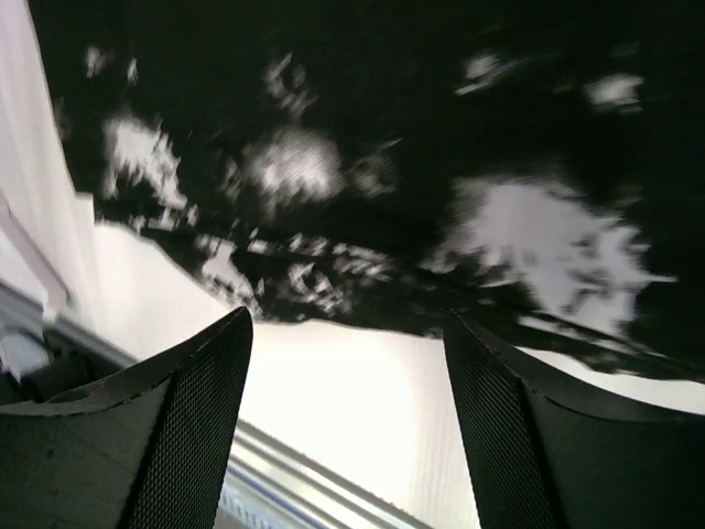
What distance separates point (472, 100) from the camera? I need it in mm. Tell me briefly.
Answer: Its depth is about 183 mm.
Which is farther away in this picture, point (323, 164) or point (481, 85)? Tell me briefly.
Answer: point (323, 164)
For the log: distance between point (481, 85) and point (14, 229)? I need it in mm. Tell me briefly.
Answer: That's roughly 610 mm.
From where the camera is, is point (14, 229) the more distant one compared to point (358, 246)?
Answer: Yes.
If you stretched a string from point (472, 100) straight to point (53, 51), how long would it be? I need it in mm. Tell me briefly.
Answer: About 325 mm apart.
Is point (478, 387) less than 65 mm from the camera?
Answer: No.
Tell me the distance from the camera to point (53, 51). I need it in mm. Tell me briefly.
Answer: Depth: 324 mm.
